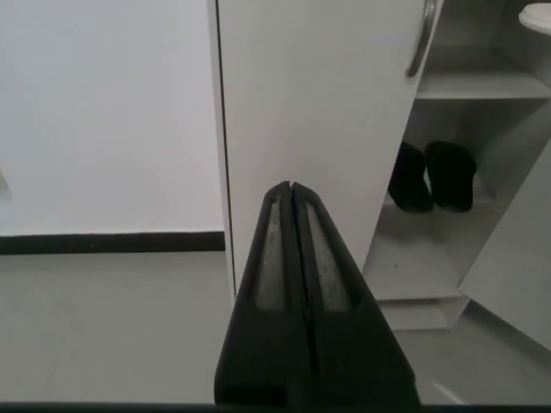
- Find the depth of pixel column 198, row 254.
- Its depth is about 104.0 centimetres.
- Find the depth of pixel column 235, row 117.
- Its depth is about 47.1 centimetres.
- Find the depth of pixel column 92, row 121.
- Its depth is about 77.1 centimetres.
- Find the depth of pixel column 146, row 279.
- Its depth is about 97.0 centimetres.
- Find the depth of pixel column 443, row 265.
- Its depth is about 87.0 centimetres.
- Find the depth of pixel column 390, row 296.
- Its depth is about 80.7 centimetres.
